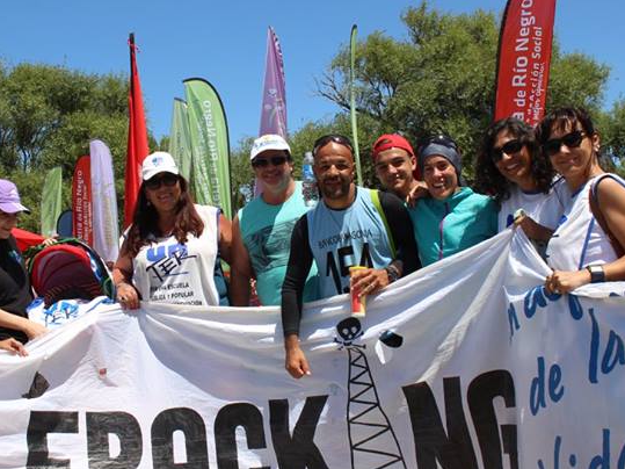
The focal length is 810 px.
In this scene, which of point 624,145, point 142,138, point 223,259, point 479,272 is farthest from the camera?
point 624,145

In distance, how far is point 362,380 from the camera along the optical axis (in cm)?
401

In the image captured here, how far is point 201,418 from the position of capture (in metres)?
4.19

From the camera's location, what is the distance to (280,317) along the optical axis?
413cm

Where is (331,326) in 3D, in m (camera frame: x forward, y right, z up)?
(4.04, 0.09, -0.46)

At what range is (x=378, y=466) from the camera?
394 cm

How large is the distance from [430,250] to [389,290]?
1.46ft

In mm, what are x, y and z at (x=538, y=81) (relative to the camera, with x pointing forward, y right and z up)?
(7366, 2026, 1362)

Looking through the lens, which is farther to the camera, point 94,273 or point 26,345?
point 94,273

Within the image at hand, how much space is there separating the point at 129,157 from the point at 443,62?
24367mm

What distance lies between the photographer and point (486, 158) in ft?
13.2

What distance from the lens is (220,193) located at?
11.1 m

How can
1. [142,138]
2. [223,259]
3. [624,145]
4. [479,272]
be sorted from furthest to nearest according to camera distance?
1. [624,145]
2. [142,138]
3. [223,259]
4. [479,272]

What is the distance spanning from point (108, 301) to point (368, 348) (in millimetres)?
1790

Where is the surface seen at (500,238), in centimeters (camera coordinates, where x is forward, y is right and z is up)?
(372, 86, -2)

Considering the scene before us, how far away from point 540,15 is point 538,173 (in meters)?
4.08

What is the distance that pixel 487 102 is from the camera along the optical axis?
98.9 feet

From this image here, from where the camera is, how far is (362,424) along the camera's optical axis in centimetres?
399

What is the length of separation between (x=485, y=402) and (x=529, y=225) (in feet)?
2.76

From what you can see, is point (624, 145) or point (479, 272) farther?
point (624, 145)

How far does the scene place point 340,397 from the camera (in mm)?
4049

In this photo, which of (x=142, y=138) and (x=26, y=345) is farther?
(x=142, y=138)

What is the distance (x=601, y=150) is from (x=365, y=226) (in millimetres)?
1126
